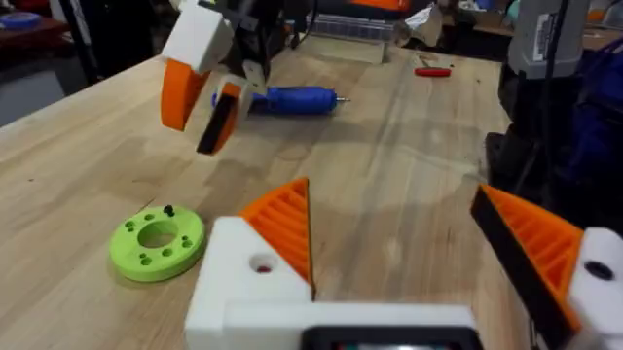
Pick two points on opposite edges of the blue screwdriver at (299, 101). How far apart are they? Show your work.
Real size ~ 4.4 cm
Opposite edges: (299, 87), (299, 114)
Apparent size = 114 - 87 = 27 px
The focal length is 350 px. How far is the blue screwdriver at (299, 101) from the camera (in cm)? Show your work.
Distance = focal length * real size / apparent size = 350 * 4.4 / 27 = 57.0 cm
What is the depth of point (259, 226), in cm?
17.3
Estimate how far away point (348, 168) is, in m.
0.490
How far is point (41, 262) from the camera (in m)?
0.345
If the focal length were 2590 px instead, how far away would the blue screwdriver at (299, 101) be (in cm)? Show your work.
Distance = focal length * real size / apparent size = 2590 * 4.4 / 27 = 422.1 cm
